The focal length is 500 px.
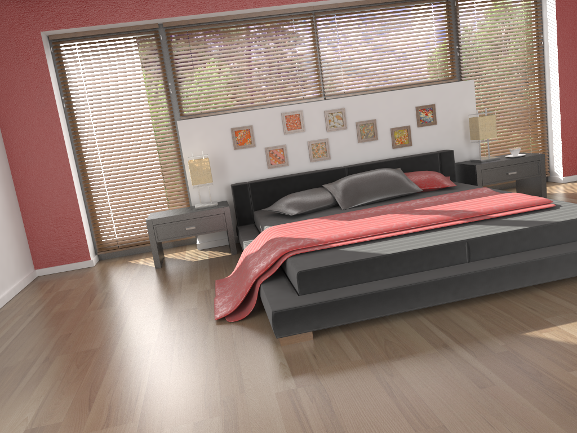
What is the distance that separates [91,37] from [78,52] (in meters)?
0.18

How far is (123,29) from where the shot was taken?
4.53 metres

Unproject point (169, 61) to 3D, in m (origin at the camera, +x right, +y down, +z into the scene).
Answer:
(-1.12, -1.45, 4.69)

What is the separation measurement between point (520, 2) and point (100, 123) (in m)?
4.43

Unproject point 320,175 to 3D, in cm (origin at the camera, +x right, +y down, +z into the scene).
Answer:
(30, -38, 460)

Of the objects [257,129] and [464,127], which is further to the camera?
[464,127]

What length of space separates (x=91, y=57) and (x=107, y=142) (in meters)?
0.79

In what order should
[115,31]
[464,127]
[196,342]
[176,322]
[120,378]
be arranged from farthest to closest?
[464,127] > [115,31] > [176,322] > [196,342] > [120,378]

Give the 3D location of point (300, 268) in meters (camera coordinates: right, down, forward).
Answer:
(0.06, 0.26, 2.54)

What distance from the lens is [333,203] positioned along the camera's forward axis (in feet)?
13.4

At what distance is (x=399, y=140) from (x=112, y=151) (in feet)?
9.02

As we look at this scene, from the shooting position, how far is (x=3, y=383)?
2431mm

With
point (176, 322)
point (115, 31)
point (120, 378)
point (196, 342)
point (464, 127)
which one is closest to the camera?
point (120, 378)

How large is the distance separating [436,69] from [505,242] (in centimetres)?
296

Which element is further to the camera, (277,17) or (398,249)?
(277,17)

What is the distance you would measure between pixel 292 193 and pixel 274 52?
1.40 m

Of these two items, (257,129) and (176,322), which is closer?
(176,322)

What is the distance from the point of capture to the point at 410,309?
8.10 ft

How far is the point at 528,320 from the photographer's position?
2.30 m

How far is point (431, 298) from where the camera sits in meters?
2.47

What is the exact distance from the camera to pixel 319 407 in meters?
1.84

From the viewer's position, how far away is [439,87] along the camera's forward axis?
191 inches

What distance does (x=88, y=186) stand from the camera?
470 centimetres
